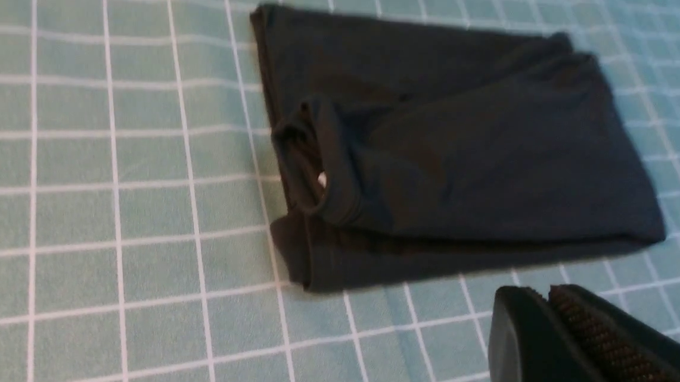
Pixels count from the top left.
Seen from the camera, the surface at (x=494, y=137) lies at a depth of 41.7cm.
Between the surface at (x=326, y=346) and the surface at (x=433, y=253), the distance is 9.7cm.
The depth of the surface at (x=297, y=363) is 33.2cm.
